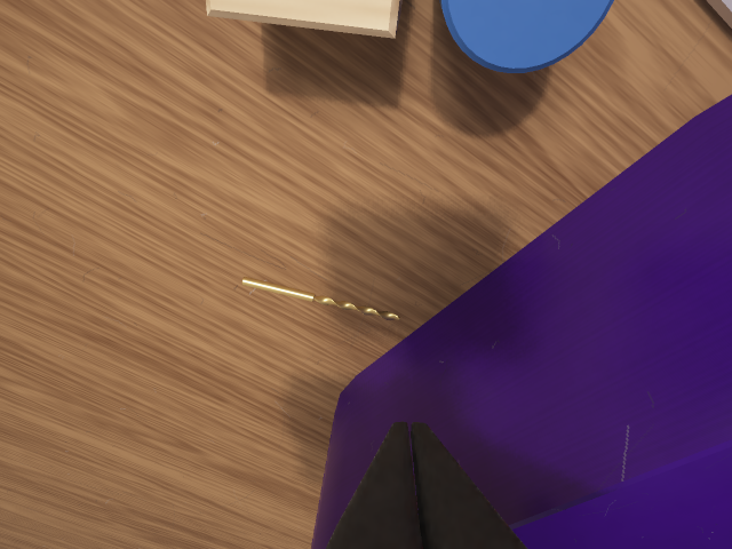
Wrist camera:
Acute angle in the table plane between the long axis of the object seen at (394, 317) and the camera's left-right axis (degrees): 13 degrees
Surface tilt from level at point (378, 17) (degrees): 0 degrees
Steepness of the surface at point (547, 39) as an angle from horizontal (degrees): 0 degrees
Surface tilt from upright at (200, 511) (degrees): 90 degrees
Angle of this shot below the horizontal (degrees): 53 degrees
